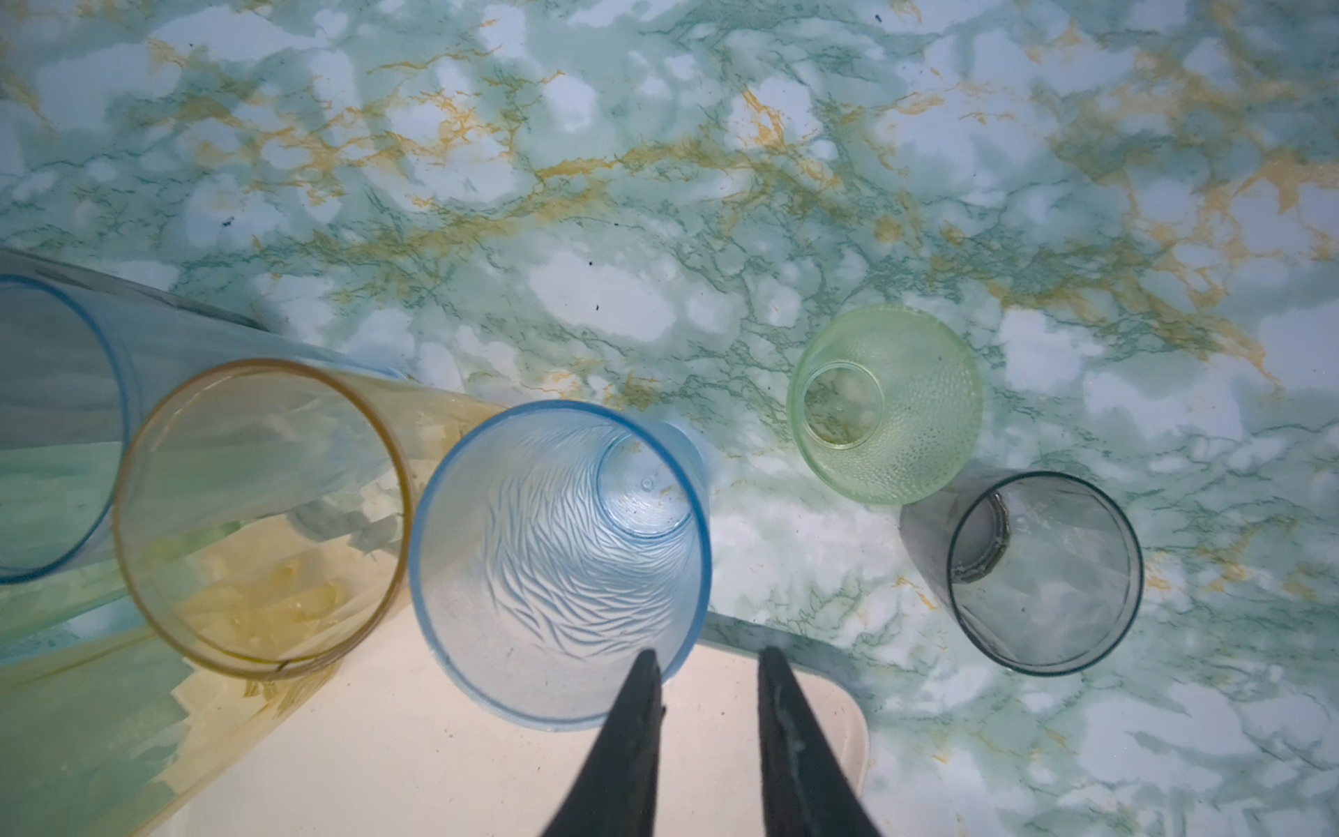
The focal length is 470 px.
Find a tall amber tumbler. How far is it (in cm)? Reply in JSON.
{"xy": [272, 594], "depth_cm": 15.4}
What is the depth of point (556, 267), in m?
0.272
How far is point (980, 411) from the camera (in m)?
0.183
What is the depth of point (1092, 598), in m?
0.196
